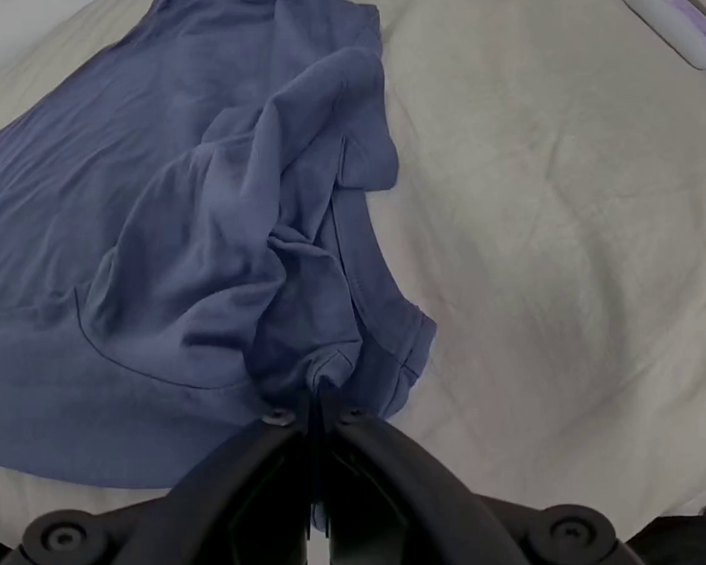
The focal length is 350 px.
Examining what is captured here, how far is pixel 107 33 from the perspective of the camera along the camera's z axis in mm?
331

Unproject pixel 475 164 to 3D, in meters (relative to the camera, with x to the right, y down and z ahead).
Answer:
(0.060, -0.054, 0.156)

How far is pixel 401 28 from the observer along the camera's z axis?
203mm

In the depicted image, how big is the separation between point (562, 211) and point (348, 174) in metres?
0.10

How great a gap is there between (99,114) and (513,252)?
1.073ft

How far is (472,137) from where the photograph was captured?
16.2 cm

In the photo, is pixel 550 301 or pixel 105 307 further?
pixel 105 307

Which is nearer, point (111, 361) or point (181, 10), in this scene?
point (111, 361)

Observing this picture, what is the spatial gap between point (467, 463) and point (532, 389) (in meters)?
0.04

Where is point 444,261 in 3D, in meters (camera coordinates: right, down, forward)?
(0.038, -0.008, 0.144)

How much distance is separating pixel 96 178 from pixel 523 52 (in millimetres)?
307

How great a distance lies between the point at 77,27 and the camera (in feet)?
1.39

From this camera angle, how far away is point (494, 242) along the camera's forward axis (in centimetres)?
14.2

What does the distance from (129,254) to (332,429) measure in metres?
0.14

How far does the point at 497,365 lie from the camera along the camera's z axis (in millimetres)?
126

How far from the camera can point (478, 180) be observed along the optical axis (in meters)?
0.15

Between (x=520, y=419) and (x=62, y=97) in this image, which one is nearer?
(x=520, y=419)

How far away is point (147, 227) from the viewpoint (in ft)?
0.53

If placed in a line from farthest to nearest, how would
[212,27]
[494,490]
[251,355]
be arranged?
[212,27] → [251,355] → [494,490]

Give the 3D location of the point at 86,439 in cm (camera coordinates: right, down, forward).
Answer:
(-13.2, 8.5, 13.5)

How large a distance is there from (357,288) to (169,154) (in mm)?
152

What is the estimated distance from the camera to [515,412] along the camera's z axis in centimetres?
11.8

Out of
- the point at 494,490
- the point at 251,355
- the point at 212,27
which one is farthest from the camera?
the point at 212,27
